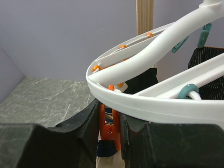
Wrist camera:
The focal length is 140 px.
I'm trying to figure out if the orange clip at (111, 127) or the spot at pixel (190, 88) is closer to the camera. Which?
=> The spot at pixel (190, 88) sits closer.
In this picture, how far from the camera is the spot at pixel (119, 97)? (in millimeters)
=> Looks like 102 millimeters.
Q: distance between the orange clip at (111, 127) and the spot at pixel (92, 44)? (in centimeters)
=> approx 56.0 centimeters
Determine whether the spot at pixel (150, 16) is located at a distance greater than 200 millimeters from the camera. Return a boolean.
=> True
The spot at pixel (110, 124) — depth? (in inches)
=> Looks like 5.3 inches.
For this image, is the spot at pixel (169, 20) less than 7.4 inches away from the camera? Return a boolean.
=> False
